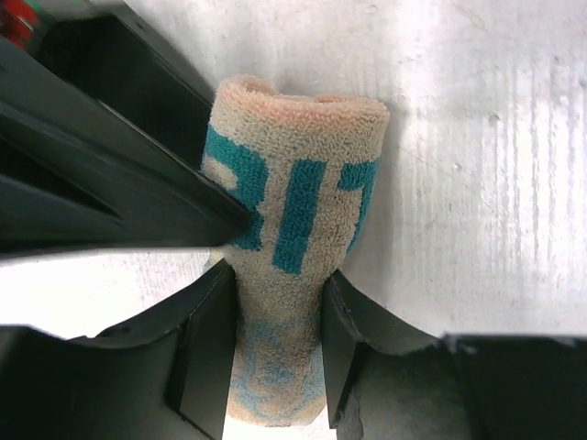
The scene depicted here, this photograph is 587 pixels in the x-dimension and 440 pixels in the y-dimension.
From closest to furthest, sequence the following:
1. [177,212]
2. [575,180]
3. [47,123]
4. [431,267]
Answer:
[47,123], [177,212], [575,180], [431,267]

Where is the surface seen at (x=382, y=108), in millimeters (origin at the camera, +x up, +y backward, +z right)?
(37, -115, 29)

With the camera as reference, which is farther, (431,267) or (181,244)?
(431,267)

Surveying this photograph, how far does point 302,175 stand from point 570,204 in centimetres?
9.9

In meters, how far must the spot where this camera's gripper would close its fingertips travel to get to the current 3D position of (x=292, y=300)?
0.027

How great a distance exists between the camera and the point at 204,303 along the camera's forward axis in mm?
94

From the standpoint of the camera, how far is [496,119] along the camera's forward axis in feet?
0.423

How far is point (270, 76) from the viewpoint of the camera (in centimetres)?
15.3

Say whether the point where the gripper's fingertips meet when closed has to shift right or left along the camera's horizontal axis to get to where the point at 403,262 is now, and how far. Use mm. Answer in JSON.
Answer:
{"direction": "right", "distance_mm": 53}

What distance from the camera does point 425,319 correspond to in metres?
0.158

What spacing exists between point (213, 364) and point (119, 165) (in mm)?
59

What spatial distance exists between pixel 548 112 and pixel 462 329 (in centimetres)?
9.0

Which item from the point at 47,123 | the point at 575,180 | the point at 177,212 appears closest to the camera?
the point at 47,123

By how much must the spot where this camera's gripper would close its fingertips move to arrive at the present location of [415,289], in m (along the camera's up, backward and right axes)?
(-0.011, -0.006, 0.059)

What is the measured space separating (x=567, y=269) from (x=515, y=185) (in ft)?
0.123

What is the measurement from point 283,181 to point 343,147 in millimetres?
21

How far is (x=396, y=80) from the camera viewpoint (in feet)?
0.448

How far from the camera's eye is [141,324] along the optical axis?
79 millimetres

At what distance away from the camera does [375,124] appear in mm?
111

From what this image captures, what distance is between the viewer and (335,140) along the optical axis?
0.106 metres

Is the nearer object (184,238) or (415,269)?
(184,238)

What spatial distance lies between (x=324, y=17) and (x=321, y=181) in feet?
0.241

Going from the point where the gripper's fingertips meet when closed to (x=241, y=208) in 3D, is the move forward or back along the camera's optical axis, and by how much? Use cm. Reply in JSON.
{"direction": "back", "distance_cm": 3.5}

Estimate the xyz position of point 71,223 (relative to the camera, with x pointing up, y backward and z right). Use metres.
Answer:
(0.000, -0.107, -0.066)

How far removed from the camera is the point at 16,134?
3.57 inches

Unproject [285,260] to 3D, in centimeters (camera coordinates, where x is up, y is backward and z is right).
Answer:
(-1.2, -12.0, -0.2)
